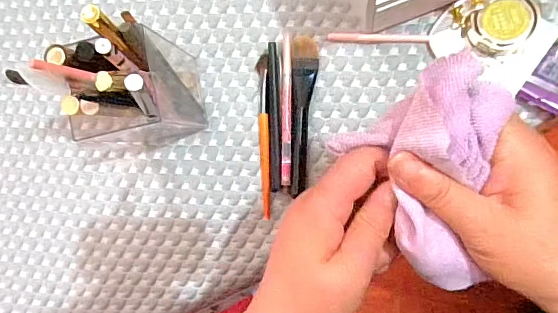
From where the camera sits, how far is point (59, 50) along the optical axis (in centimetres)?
29.0

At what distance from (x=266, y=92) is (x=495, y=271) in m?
0.237

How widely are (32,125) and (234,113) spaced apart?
21.6cm

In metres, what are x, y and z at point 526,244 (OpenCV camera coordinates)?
(0.123, 0.044, 0.204)

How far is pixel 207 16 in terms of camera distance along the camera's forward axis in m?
0.394

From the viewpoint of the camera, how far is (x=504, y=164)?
210 millimetres

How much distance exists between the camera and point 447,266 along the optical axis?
0.230 metres

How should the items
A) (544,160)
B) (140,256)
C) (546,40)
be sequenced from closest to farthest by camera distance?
(544,160) → (546,40) → (140,256)

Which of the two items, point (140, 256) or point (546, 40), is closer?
point (546, 40)

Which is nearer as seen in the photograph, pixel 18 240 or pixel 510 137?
pixel 510 137

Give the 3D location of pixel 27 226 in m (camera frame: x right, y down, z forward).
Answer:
(-0.260, 0.072, 0.426)

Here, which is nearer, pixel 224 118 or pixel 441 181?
pixel 441 181

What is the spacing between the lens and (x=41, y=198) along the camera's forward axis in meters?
0.423

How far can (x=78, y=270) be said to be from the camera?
1.354 ft

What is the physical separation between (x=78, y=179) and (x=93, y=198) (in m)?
0.025

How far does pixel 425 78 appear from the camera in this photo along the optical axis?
20.1 cm

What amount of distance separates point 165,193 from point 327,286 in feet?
0.747

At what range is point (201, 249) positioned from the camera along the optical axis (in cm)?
40.0

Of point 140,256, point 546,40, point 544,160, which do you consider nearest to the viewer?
point 544,160

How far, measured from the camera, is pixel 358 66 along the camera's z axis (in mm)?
376

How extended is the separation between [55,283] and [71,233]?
2.17 inches

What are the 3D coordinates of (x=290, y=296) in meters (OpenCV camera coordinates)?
(0.007, 0.077, 0.227)

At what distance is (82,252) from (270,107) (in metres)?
0.238
